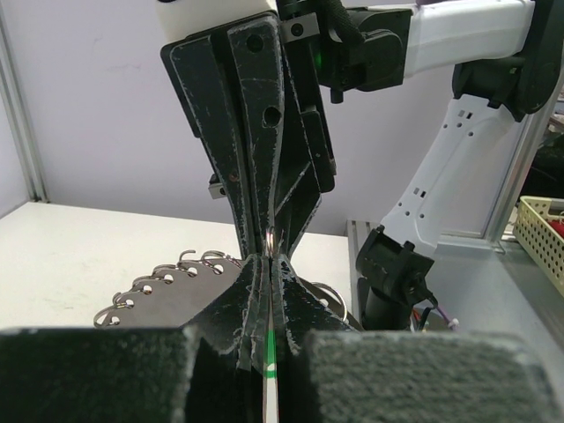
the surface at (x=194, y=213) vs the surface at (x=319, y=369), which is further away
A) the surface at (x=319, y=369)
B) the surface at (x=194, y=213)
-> B
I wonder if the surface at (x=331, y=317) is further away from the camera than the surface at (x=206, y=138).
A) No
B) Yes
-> A
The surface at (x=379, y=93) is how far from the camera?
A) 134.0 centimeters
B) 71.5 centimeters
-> B
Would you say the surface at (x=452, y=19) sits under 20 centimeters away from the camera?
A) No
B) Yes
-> A
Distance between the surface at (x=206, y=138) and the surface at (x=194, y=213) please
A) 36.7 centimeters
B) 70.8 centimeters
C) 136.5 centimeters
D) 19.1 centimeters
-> B
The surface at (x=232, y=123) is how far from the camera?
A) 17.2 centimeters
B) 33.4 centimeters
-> A
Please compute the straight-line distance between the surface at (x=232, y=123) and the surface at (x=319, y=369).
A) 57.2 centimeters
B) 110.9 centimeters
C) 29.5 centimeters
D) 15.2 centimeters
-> D
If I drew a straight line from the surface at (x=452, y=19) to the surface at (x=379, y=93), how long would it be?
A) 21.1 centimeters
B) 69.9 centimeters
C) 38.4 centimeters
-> C
